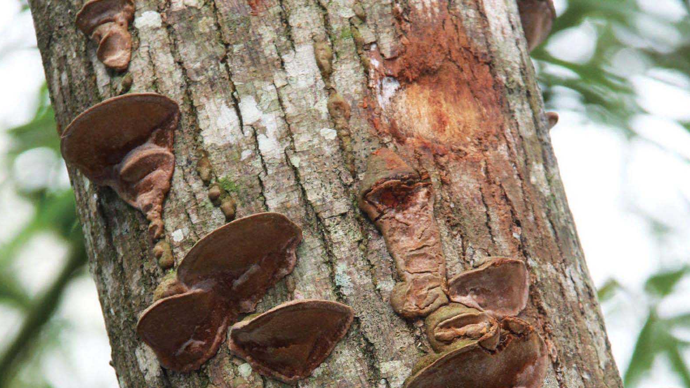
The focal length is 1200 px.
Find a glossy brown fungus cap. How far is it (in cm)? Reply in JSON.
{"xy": [128, 150], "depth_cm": 72.3}
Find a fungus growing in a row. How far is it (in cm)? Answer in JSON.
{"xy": [405, 231], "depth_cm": 68.6}
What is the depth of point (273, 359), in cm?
67.0
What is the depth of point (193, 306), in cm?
67.5
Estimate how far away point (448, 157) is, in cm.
71.4
